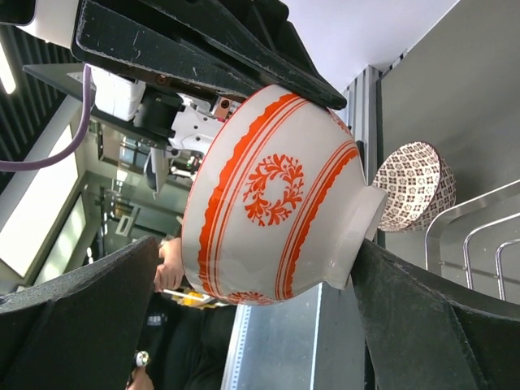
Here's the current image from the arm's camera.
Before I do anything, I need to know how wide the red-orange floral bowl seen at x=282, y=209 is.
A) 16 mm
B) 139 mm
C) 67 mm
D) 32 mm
C
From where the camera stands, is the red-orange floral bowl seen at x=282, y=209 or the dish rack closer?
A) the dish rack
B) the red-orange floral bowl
B
